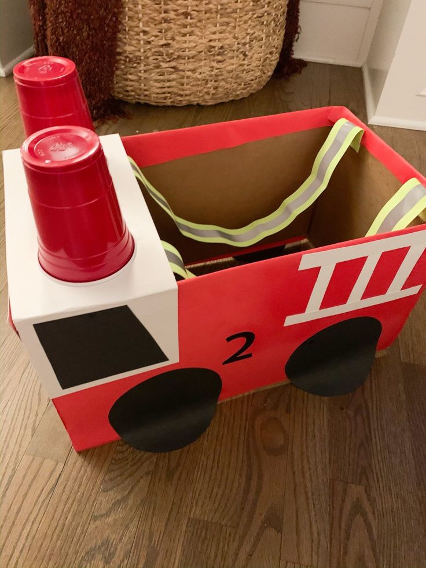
the black window square at (98, 345) depth (inches)	19.4
the red plastic cup at (74, 205) actual length (inches)	4.4
